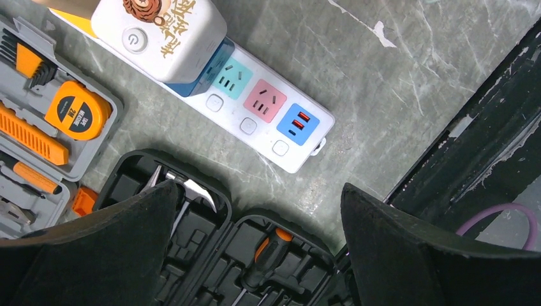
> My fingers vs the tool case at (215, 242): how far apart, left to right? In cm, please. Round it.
My estimate is 6 centimetres to the left.
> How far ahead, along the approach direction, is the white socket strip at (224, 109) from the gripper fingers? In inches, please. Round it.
5 inches ahead.
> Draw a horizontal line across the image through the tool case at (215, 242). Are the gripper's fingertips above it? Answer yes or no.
Yes.
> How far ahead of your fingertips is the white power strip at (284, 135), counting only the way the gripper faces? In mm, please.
Looks like 120 millimetres.
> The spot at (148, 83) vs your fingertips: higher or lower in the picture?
The spot at (148, 83) is higher in the picture.
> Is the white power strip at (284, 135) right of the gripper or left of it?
Right.
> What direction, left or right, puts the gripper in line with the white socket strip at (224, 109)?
From what I can see, left.
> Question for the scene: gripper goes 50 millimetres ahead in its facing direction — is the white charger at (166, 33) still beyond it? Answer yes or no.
Yes.
